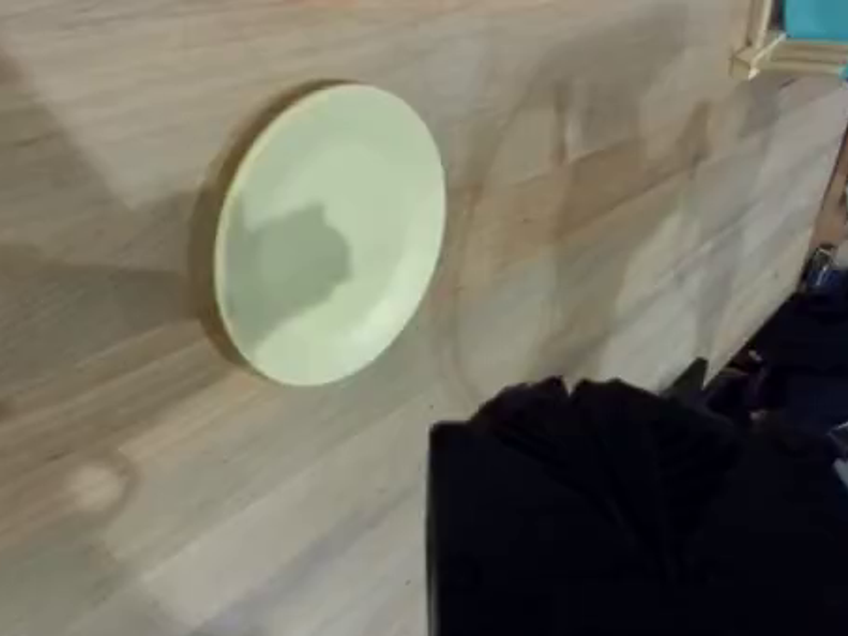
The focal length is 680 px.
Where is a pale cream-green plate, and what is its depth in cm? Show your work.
Position in the image: (329, 237)
Edge pixels: (322, 83), (322, 385)
Span in the image = 385 - 83 = 302 px
Physical span ≈ 11.5 cm
Distance = focal length * physical span / span in the image = 680 * 11.5 / 302 = 25.9 cm
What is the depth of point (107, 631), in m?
0.247
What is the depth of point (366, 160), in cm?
25.9
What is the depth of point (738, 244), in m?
0.710
